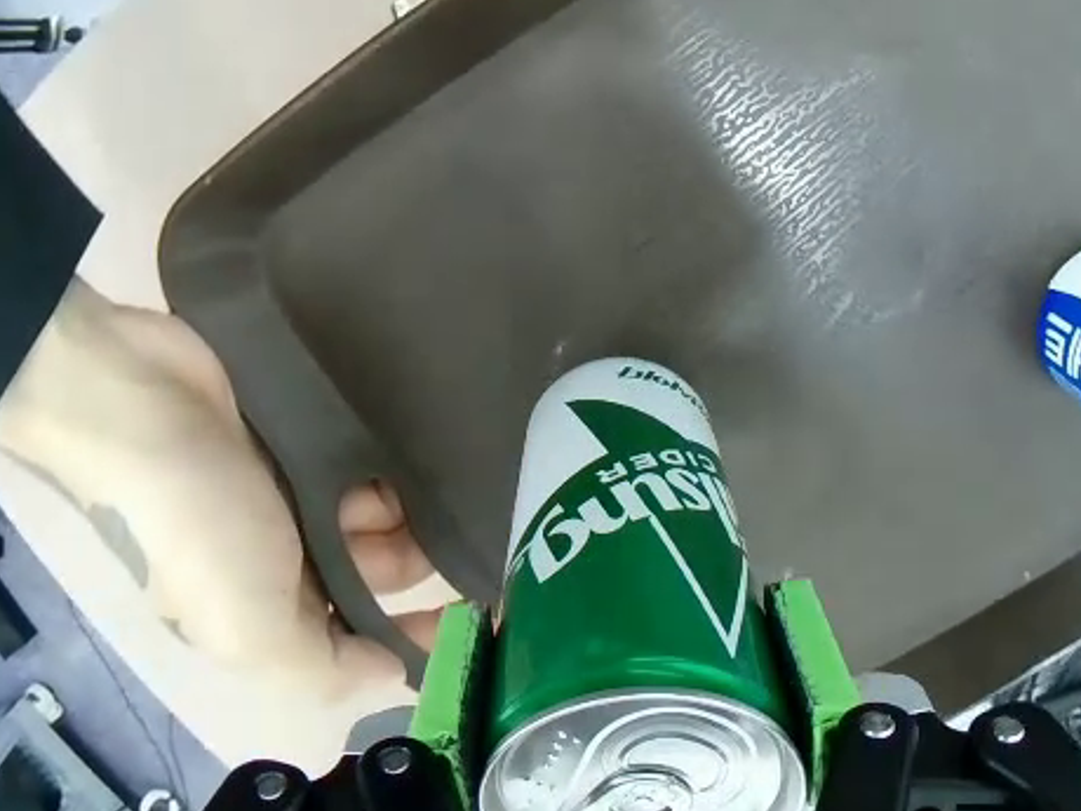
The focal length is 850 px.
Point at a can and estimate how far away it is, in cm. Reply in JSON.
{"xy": [642, 772], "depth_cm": 12.0}
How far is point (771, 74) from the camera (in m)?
0.232
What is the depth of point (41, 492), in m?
0.502
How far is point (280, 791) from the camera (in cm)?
10.4
